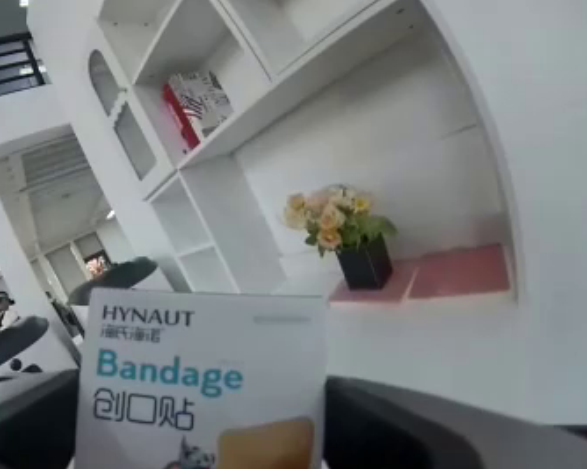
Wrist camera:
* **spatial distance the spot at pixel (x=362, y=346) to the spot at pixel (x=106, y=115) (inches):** 44
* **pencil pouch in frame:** no
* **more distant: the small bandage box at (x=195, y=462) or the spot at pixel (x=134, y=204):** spot at pixel (x=134, y=204)
